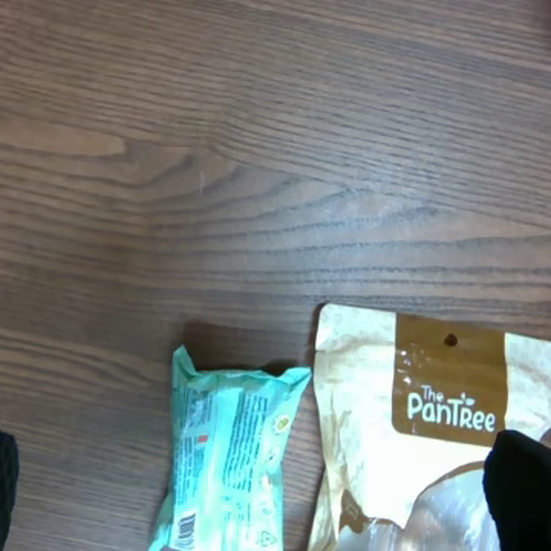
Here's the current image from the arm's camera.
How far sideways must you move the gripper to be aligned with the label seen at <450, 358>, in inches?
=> Right: 4.6 inches
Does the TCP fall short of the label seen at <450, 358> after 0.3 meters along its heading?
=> No
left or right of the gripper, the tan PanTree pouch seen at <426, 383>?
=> Right
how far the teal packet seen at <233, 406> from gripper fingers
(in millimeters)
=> 175 millimeters
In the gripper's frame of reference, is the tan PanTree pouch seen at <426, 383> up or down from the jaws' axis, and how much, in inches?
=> Down: 4.0 inches
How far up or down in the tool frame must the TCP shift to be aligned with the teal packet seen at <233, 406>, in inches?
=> Down: 4.2 inches
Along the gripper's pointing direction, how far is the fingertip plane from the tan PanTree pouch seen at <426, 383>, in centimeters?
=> 14.9 centimeters
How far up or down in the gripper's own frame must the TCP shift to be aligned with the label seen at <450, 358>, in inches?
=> Down: 3.7 inches
